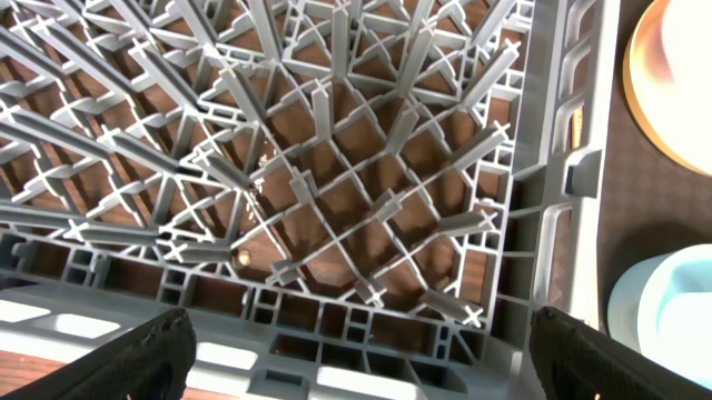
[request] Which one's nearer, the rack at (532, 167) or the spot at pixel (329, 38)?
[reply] the rack at (532, 167)
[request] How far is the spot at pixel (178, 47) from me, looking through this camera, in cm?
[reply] about 29.5 cm
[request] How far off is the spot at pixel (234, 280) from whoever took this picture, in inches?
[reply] about 10.5 in
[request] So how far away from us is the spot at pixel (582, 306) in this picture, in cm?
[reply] about 19.2 cm
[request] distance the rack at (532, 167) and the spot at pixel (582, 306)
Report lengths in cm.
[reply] about 10.8 cm
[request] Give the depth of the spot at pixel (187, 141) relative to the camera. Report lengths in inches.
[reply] about 11.3 in
